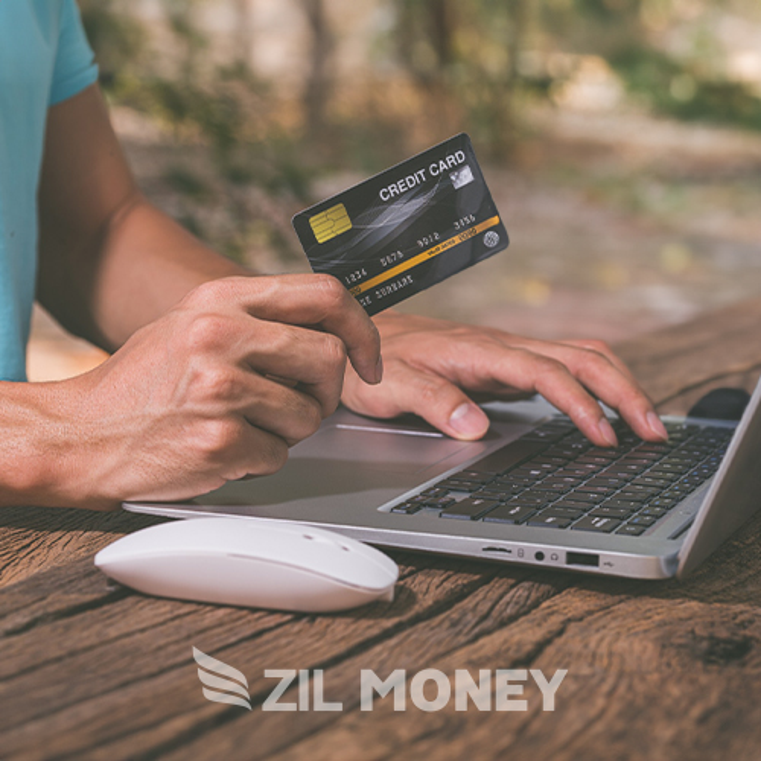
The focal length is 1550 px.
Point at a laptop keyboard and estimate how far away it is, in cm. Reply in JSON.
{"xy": [580, 478], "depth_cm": 67.1}
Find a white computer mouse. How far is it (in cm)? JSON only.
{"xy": [250, 563], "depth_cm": 54.0}
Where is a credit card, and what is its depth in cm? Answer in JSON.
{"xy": [405, 226], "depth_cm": 67.6}
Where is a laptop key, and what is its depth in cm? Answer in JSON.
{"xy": [507, 457], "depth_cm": 70.4}
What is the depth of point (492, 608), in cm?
55.5
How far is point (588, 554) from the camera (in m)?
0.570
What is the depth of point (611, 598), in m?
0.566
